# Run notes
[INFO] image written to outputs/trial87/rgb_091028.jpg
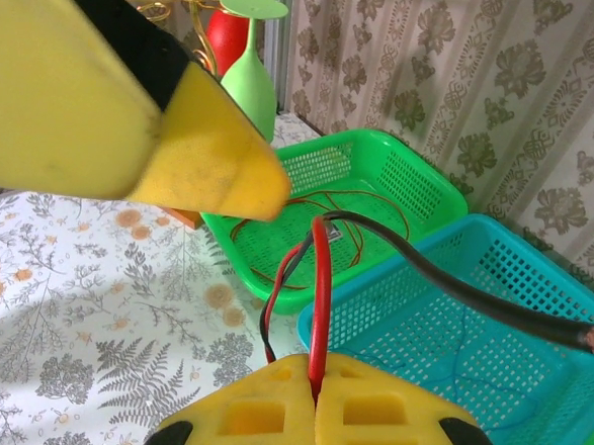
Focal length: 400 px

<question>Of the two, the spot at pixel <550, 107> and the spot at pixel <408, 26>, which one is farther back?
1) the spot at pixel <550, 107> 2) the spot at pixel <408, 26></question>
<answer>2</answer>
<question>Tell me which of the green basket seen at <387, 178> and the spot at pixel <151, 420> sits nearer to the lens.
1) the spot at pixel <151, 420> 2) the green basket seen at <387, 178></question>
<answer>1</answer>
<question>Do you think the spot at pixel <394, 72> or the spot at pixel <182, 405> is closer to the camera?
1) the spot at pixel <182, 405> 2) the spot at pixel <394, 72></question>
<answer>1</answer>
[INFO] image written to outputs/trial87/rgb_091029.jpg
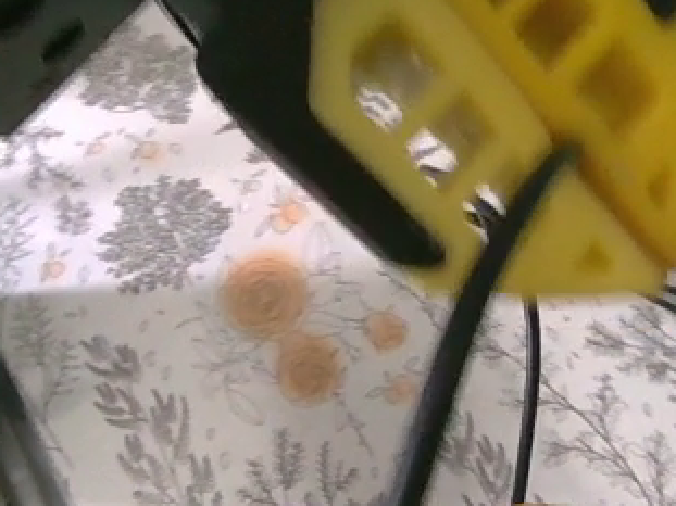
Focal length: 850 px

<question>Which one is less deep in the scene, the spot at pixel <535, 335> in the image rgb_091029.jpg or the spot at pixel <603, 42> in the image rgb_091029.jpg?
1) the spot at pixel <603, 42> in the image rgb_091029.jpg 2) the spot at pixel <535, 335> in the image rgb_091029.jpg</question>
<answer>1</answer>
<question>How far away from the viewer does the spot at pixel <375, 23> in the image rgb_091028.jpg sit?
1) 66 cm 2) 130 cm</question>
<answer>1</answer>
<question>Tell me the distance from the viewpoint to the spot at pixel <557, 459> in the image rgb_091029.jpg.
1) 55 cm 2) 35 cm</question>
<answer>2</answer>
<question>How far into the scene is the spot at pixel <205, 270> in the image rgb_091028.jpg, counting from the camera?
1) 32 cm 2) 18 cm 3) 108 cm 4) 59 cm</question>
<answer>4</answer>
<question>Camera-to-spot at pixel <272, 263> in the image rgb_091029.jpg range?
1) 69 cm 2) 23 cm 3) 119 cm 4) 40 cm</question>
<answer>4</answer>
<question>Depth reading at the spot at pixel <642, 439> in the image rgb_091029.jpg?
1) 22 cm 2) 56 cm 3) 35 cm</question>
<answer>3</answer>
